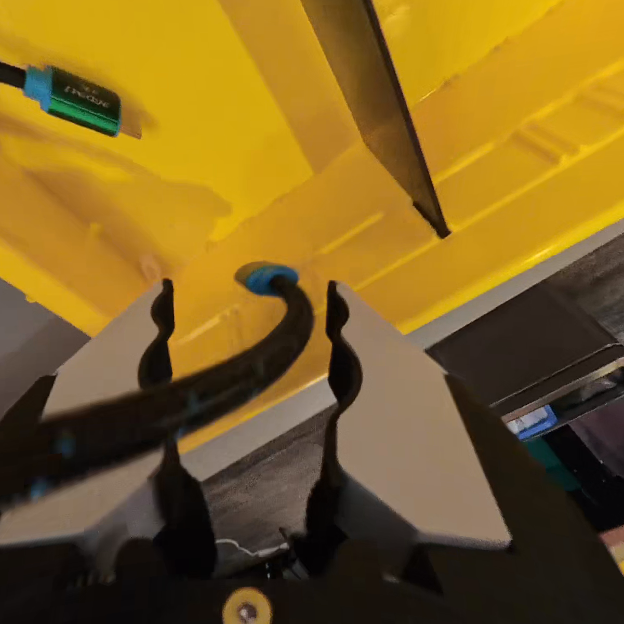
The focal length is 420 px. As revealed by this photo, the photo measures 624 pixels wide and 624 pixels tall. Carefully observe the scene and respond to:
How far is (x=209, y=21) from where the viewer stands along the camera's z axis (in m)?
0.158

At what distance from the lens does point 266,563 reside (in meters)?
2.445

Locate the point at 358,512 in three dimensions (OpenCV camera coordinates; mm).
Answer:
(7, 32, 69)

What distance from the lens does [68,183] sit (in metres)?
0.177

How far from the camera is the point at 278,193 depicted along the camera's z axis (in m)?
0.214

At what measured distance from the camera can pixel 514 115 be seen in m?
0.177

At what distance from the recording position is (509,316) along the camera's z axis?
52.16 inches

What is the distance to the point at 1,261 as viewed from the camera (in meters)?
0.141

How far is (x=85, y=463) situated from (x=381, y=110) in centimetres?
13.4

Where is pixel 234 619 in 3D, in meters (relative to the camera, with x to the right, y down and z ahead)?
(-0.010, 0.037, 0.049)

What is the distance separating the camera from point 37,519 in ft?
0.188

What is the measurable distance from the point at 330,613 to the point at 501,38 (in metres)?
0.228

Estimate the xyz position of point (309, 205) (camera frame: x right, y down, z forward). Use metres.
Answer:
(-0.004, -0.051, 0.204)

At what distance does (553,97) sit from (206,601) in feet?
0.642

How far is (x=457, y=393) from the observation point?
3.60 inches
